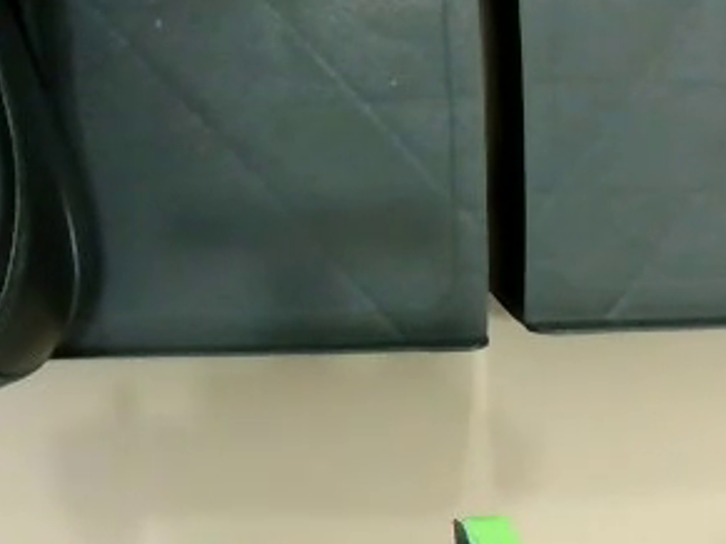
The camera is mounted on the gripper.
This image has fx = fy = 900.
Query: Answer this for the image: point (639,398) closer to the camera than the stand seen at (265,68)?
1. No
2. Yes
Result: 1
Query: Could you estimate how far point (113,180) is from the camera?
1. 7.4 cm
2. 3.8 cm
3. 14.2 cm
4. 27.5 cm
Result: 4
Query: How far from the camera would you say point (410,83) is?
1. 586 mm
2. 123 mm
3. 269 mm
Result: 3
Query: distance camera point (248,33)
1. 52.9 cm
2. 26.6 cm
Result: 2
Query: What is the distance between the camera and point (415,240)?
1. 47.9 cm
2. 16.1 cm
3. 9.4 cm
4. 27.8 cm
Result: 4
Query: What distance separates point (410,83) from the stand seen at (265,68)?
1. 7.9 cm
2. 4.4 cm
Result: 2
